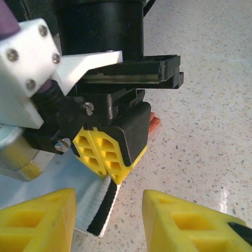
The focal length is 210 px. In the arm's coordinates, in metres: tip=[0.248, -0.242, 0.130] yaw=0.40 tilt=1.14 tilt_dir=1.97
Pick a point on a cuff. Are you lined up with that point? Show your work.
Cuff: at (103, 205)
Going straight down, the gripper lands at: (110, 243)
Offset right in the picture ~ -0.006 m
Offset up in the picture ~ 0.020 m
Picture right, in the arm's axes = (cos(yaw), sin(yaw)) = (cos(0.40), sin(0.40)) = (0.921, 0.389)
Picture up, in the arm's axes = (-sin(yaw), cos(yaw)) = (-0.389, 0.921)
Move = offset right * picture right + offset up * picture up = -0.006 * (0.921, 0.389) + 0.020 * (-0.389, 0.921) = (-0.013, 0.016) m
Goal = tip + move = (0.248, -0.242) + (-0.013, 0.016) = (0.235, -0.226) m
Distance to move = sqrt((-0.013)**2 + 0.016**2) = 0.021 m
Lined up (within 0.02 m)? 0.021 >= 0.02, so no
